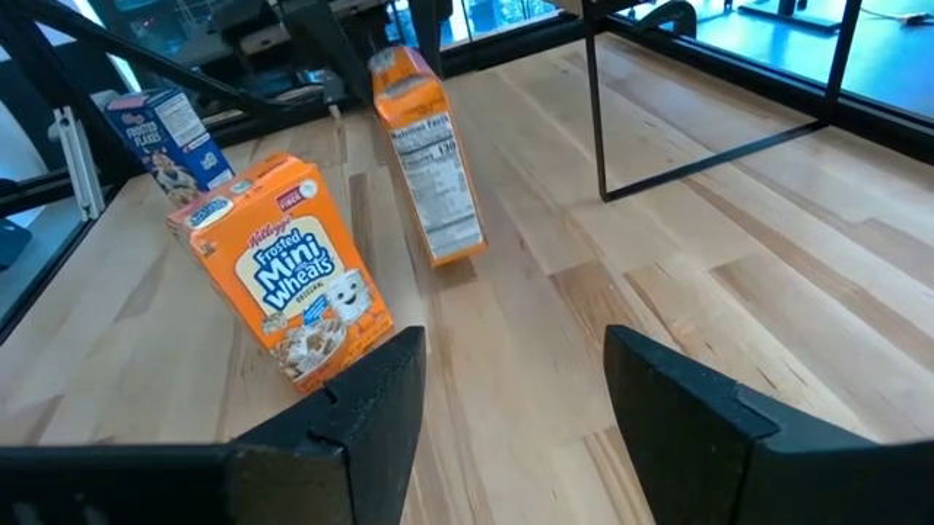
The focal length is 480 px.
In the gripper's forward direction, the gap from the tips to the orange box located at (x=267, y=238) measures 13.6 centimeters.
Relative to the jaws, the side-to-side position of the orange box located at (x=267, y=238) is 11.8 centimeters to the left.
